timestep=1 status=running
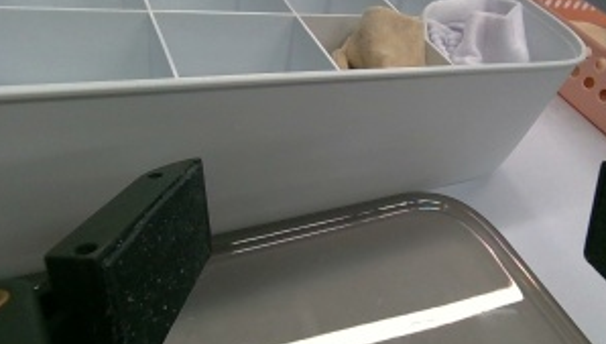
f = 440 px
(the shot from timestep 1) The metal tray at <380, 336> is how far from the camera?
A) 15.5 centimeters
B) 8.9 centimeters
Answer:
A)
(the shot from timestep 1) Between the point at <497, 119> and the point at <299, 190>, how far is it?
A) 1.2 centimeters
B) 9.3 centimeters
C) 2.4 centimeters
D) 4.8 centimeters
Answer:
B)
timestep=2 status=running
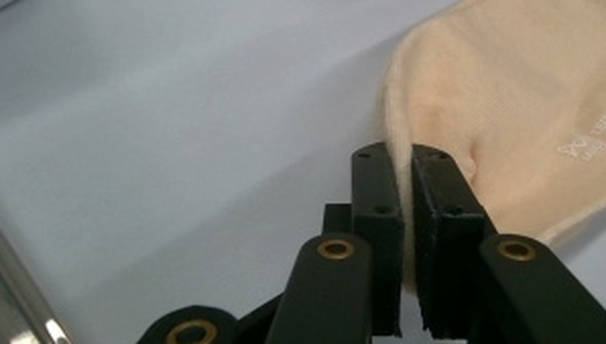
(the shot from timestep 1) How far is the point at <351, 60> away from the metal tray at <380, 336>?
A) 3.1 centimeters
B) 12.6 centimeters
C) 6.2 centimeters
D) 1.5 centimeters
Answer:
B)
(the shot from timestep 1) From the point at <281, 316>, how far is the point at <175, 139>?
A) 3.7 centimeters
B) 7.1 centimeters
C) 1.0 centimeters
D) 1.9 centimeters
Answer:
B)
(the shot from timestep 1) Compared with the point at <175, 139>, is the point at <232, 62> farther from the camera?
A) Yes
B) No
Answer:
A)
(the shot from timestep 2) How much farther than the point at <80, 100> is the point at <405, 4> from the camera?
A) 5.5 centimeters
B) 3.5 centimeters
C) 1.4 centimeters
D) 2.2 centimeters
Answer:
B)
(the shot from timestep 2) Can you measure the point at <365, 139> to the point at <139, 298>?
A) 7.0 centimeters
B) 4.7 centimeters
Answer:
A)
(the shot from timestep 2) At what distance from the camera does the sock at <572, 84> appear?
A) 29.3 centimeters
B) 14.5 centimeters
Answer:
B)
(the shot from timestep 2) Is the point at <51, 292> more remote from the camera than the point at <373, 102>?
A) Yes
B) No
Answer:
B)
